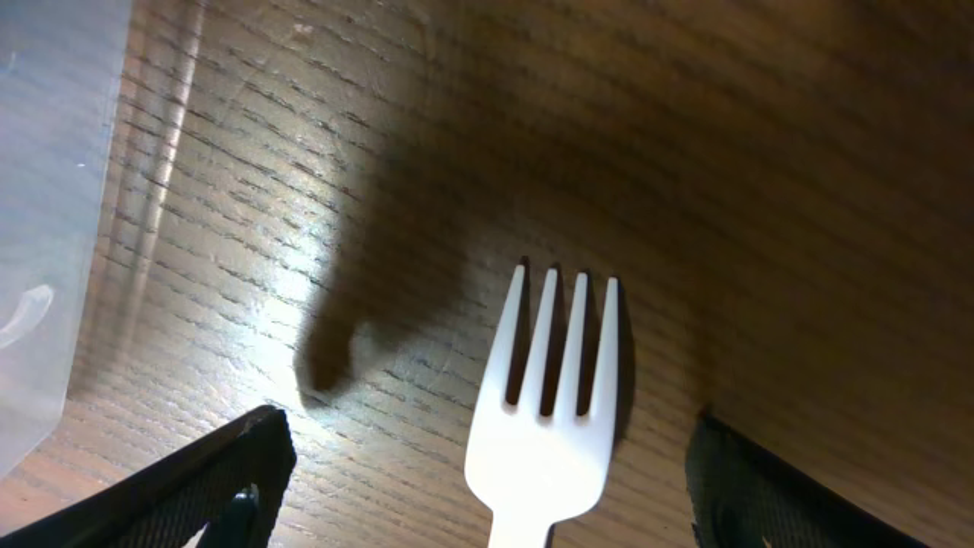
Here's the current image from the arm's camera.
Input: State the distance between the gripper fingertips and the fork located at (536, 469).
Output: about 1.2 centimetres
